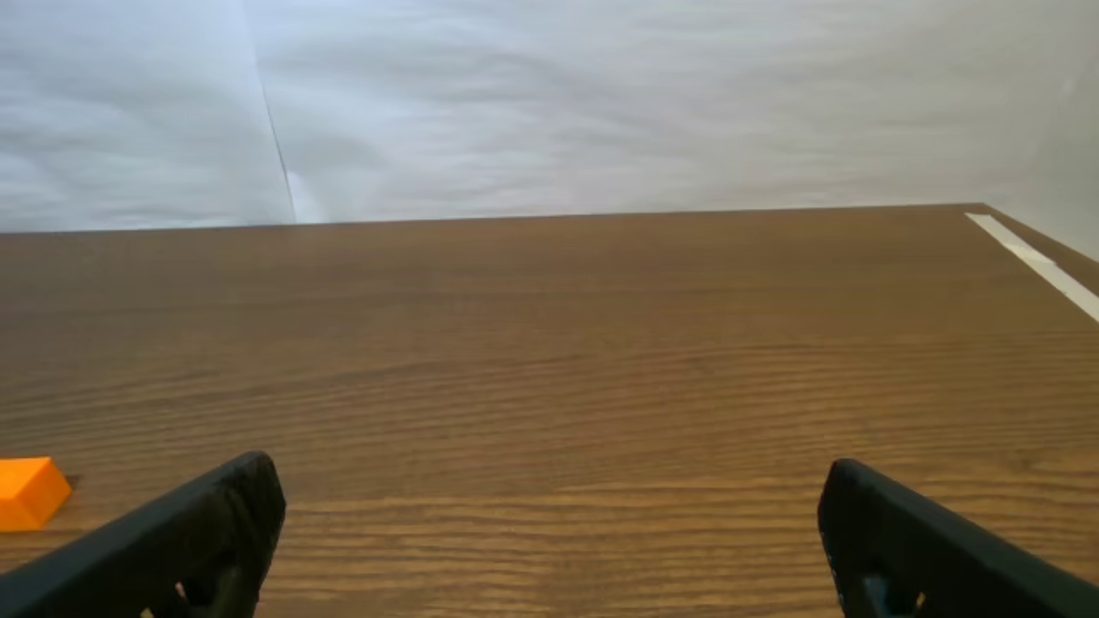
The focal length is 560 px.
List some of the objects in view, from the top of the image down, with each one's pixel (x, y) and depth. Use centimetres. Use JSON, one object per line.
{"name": "white tape strip", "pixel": [1044, 266], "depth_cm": 51.6}
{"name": "orange cube", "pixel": [31, 490], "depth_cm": 28.6}

